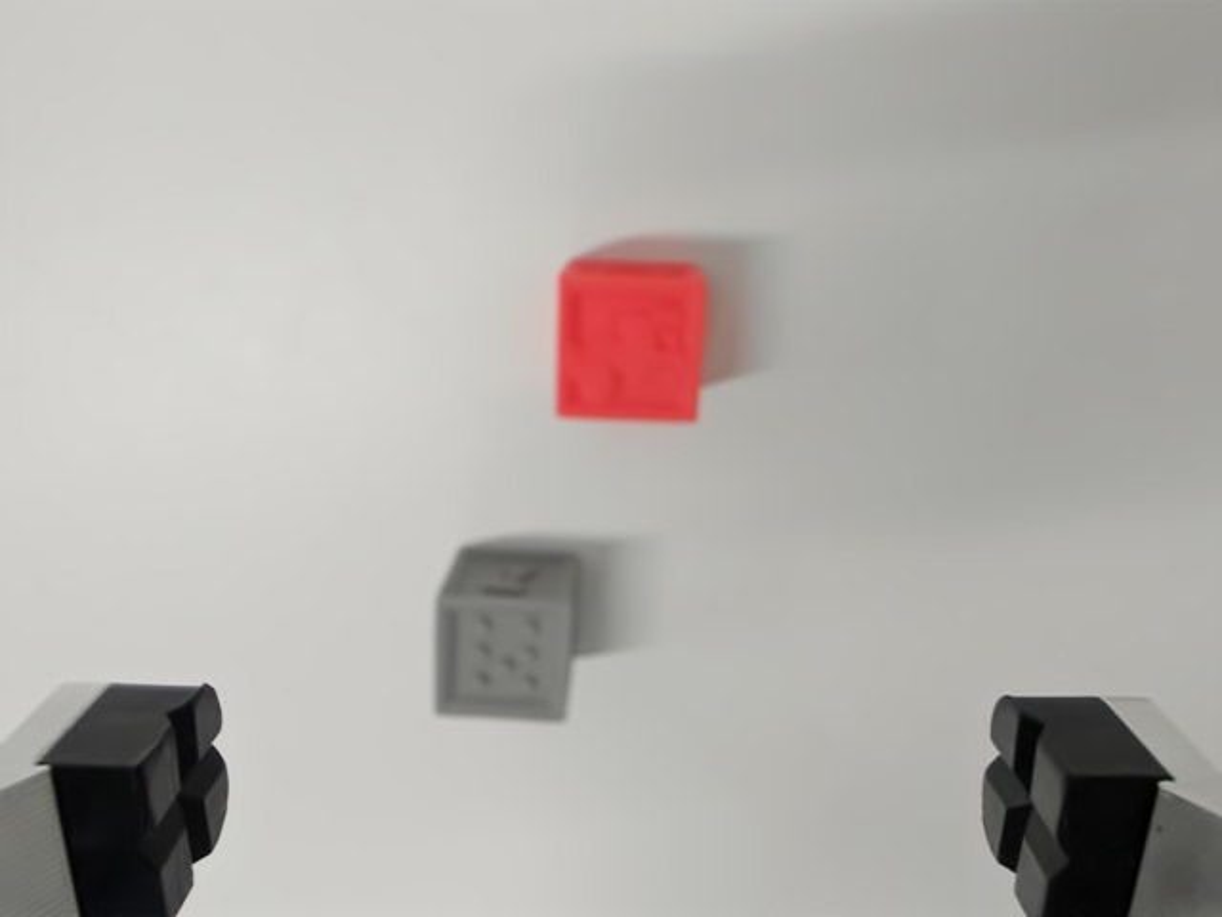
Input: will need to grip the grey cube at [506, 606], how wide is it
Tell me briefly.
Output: 6 cm
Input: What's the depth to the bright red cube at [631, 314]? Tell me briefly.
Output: It's roughly 36 cm from the lens.
